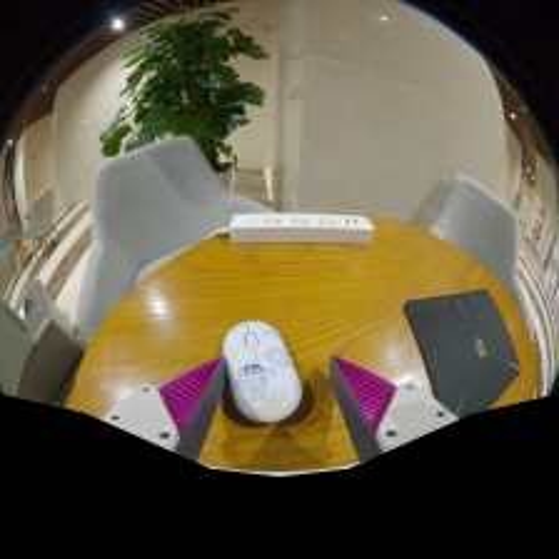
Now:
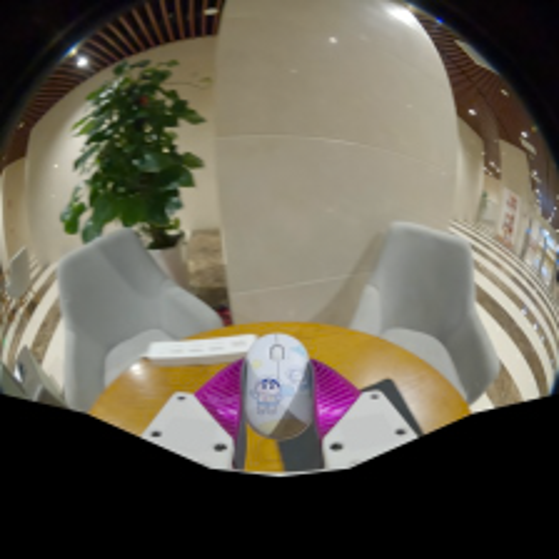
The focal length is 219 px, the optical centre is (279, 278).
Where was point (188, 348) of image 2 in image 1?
[289, 221]
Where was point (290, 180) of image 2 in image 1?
[374, 108]
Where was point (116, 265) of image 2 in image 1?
[167, 171]
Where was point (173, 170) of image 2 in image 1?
[240, 90]
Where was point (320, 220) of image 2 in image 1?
[396, 152]
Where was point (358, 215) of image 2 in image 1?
[427, 158]
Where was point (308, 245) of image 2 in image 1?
[382, 173]
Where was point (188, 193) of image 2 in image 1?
[233, 132]
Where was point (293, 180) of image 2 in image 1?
[376, 108]
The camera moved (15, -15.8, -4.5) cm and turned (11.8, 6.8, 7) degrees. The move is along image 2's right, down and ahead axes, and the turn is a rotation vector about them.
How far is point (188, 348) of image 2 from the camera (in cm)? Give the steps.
Match in image 1: (289, 221)
Lens distortion: too large to triangulate
Estimated depth ~ 39.6 cm
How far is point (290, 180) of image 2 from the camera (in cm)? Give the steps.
Match in image 1: (374, 108)
Lens distortion: too large to triangulate
Estimated depth ~ 70.9 cm
